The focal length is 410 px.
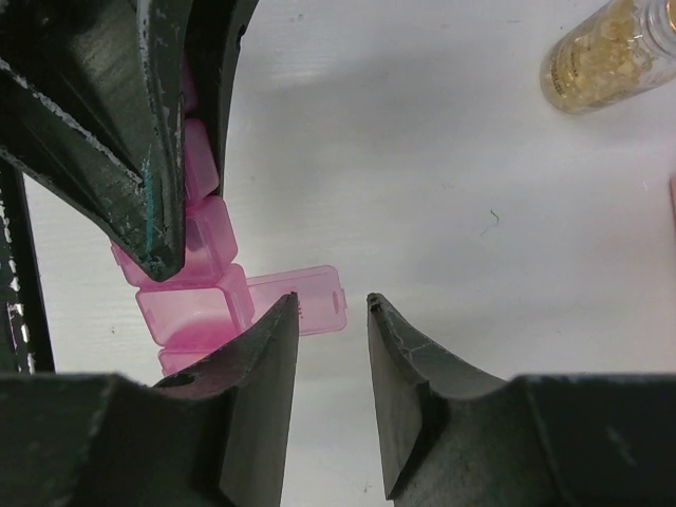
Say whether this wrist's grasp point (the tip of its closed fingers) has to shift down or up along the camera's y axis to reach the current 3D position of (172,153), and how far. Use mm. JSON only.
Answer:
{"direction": "up", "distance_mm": 46}

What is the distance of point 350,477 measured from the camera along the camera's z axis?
288 mm

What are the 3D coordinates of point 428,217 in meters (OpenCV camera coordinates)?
(0.059, -0.025, 0.269)

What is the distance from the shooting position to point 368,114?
10.35 inches

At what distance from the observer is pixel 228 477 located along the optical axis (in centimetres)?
6.5

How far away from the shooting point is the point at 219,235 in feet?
0.484

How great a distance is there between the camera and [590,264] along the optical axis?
0.273 meters

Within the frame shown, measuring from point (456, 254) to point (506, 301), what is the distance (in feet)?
0.154

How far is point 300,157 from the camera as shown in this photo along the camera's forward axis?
10.46 inches

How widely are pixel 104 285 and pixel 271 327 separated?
0.218 m

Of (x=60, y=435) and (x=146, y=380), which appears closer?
(x=60, y=435)

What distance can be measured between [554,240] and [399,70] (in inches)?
5.89

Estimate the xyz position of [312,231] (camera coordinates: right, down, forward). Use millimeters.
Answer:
(-17, -15, 271)

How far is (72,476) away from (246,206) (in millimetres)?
247

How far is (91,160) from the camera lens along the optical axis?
122 millimetres

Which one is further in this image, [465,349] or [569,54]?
[465,349]

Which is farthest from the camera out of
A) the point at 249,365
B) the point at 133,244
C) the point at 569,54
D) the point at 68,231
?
the point at 68,231

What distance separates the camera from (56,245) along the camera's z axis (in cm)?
27.2

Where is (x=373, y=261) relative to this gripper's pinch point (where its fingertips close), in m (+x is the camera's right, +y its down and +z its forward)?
(0.025, -0.013, 0.123)

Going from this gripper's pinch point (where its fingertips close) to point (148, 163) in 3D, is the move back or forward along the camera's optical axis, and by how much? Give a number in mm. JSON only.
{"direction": "back", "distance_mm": 29}

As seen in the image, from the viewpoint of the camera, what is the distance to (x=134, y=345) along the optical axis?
0.915ft

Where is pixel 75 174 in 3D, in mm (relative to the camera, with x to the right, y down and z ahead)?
(-81, -25, 126)

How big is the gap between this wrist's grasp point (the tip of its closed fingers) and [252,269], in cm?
13.5

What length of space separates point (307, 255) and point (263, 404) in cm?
19.4

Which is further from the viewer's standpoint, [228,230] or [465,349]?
[465,349]

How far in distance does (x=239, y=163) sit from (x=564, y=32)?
0.731ft

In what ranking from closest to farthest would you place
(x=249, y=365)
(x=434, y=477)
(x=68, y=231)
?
(x=434, y=477)
(x=249, y=365)
(x=68, y=231)
